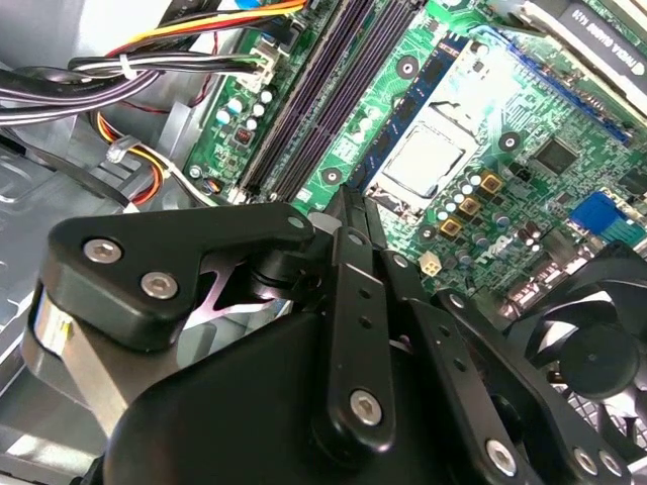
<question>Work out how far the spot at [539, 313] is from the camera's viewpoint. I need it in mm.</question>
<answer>233 mm</answer>
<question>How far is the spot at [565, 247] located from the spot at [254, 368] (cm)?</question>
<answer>25 cm</answer>
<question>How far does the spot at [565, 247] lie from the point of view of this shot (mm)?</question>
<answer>255 mm</answer>
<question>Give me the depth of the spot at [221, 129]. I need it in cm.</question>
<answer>24 cm</answer>
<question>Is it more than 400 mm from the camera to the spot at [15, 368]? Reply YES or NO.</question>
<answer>NO</answer>
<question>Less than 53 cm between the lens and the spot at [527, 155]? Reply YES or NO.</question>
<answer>YES</answer>
